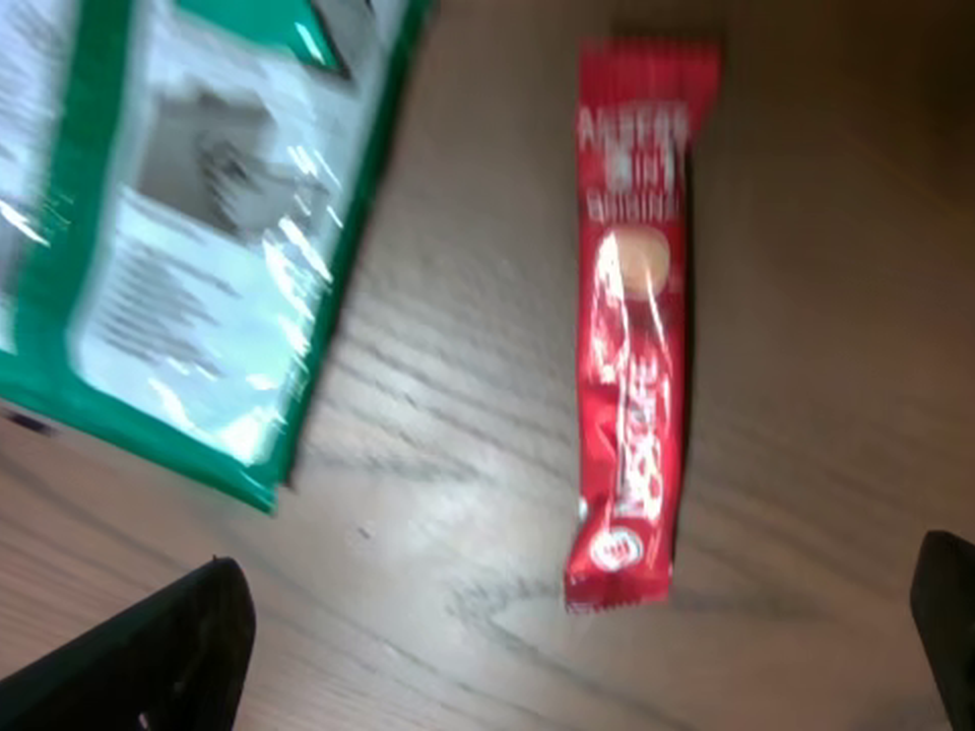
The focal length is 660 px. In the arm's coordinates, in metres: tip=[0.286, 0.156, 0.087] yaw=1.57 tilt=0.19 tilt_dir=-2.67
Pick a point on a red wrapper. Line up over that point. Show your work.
Red wrapper: pixel (648, 80)
Spot straight below the gripper: (595, 408)
Offset right in the picture ≈ 0.011 m
Offset up in the picture ≈ 0.083 m
Picture right, in the arm's axes = (cos(yaw), sin(yaw)) = (cos(1.57), sin(1.57)) = (0.001, 1.000)
Picture up, in the arm's axes = (-sin(yaw), cos(yaw)) = (-1.000, 0.001)
Move = offset right * picture right + offset up * picture up = 0.011 * (0.001, 1.000) + 0.083 * (-1.000, 0.001) = (-0.083, 0.011) m
New position = tip + move = (0.286, 0.156) + (-0.083, 0.011) = (0.203, 0.167) m
Distance to move = sqrt((-0.083)^2 + 0.011^2) = 0.084 m
Lined up before the move (within 0.02 m)? 0.084 >= 0.02, so no
